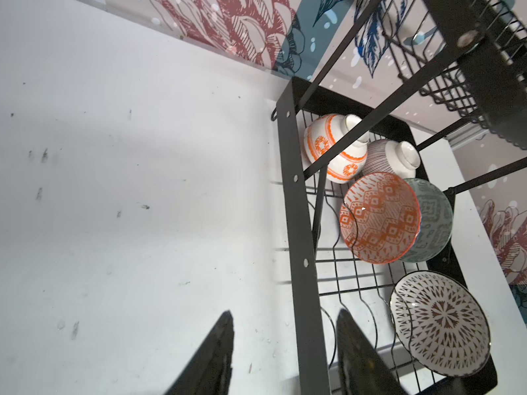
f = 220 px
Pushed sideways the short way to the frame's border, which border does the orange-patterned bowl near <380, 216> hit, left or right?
right
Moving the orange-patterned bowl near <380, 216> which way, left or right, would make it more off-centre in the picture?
right
